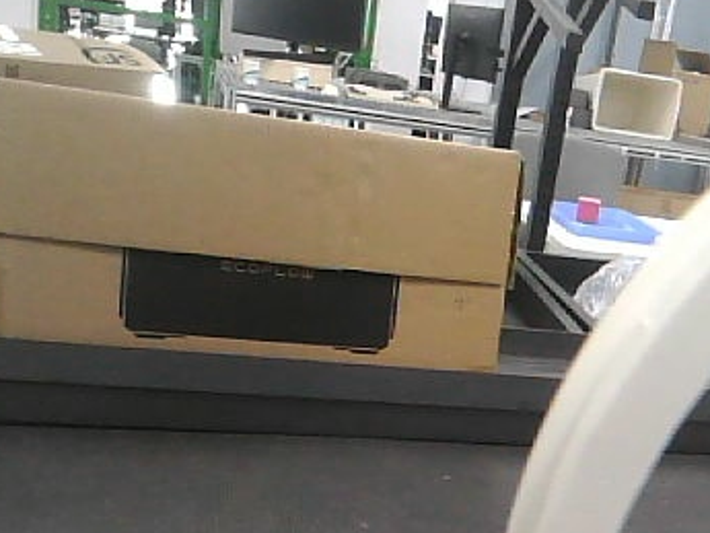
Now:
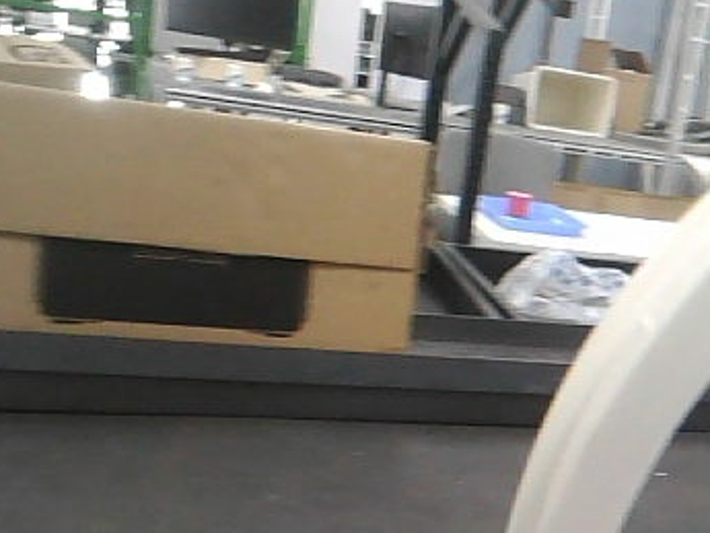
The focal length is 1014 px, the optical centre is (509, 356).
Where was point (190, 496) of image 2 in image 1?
[276, 521]
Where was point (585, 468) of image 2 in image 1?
moved
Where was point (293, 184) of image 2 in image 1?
[381, 195]
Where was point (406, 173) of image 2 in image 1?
[498, 184]
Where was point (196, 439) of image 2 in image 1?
[279, 458]
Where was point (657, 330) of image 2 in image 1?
moved
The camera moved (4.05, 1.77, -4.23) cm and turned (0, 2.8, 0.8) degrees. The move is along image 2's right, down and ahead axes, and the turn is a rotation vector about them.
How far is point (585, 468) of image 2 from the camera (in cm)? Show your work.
Match in image 1: it moved, so can't triangulate
Estimated depth ≈ 9.1 cm
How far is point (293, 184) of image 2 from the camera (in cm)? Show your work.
Match in image 1: (381, 195)
Lens distortion: small
Corrected for the turn = (381, 195) rotated by (0, -2.8, -0.8) degrees = (328, 196)
Disparity in x = 328 - 293 = 35 px
Pixels from centre = 328 - 509 = -181 px
Depth = (focal length * move right - pixels from centre * move ahead) / disparity = (1014 * 4.05 - (-181) * (-4.23)) / 35 = (4106.7 - 765.63) / 35 = 3341.07 / 35 = 95.5 cm
